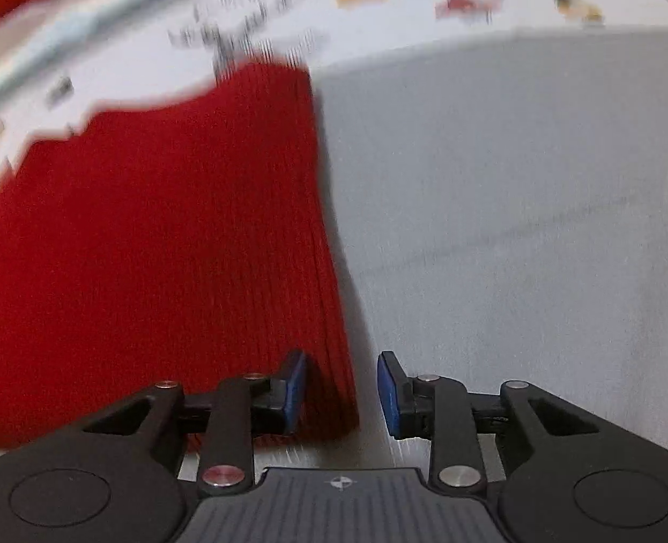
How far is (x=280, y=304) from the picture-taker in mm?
182

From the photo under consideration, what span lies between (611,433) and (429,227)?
0.19 m

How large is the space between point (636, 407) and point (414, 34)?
0.37 meters

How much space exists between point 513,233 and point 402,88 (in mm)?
159

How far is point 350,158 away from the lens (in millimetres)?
279

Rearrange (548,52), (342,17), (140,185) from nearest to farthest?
(140,185)
(548,52)
(342,17)

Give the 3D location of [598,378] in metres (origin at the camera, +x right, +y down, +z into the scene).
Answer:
(0.143, 0.059, 0.178)

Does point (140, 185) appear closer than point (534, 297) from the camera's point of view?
No

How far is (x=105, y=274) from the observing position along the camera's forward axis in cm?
21.6

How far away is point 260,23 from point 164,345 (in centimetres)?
40.1

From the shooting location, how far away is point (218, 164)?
0.23 m

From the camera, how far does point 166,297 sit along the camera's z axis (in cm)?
20.2

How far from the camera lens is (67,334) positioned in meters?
0.20

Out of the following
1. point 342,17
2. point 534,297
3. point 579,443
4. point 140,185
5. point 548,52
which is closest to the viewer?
point 579,443

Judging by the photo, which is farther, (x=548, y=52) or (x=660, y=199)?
(x=548, y=52)

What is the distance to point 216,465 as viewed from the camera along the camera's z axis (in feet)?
0.21

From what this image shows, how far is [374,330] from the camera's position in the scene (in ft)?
0.70

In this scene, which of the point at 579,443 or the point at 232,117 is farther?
the point at 232,117

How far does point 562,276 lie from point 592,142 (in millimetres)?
122

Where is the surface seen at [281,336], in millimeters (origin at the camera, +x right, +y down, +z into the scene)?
(-23, 28, 172)

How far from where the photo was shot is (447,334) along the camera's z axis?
0.21m

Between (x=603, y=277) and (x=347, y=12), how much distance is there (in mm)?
377

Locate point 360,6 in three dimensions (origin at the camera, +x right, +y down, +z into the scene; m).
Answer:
(0.028, -0.301, 0.386)
